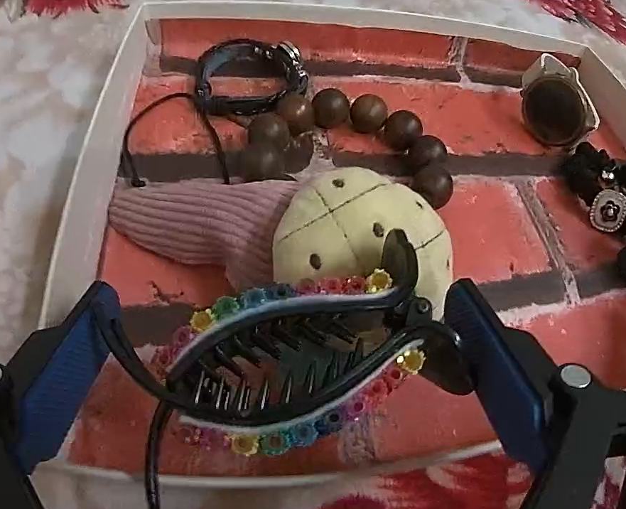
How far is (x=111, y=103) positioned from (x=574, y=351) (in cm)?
23.1

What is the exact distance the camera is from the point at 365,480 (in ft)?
0.423

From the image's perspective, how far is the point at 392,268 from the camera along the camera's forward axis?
0.118 meters

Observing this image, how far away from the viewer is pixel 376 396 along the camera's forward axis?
10.1 cm

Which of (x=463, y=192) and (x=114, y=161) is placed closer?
(x=114, y=161)

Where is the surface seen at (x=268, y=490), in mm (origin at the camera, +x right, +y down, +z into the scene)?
(-12, 75, 124)

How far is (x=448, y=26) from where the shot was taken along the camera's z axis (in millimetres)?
250

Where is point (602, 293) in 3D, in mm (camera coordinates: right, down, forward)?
(141, 26, 182)

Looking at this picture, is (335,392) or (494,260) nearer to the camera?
(335,392)

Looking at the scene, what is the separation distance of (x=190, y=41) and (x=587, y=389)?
256 mm

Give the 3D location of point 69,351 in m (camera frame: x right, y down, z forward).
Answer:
(-0.053, 0.024, 0.086)

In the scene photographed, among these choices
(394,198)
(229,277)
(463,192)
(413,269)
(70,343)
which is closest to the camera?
(70,343)

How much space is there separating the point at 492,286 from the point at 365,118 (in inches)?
3.92

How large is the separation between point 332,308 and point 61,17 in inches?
12.33

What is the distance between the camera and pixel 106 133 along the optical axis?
0.168m

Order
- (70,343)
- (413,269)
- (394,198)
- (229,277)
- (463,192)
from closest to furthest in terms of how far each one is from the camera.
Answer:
(70,343) < (413,269) < (394,198) < (229,277) < (463,192)

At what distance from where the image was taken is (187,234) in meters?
0.157

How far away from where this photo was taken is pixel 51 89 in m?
0.207

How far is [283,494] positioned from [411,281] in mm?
78

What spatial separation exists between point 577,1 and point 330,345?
0.564m

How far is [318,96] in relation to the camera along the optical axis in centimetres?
20.5

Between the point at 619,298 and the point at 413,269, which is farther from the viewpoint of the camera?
the point at 619,298

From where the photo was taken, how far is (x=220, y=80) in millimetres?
226
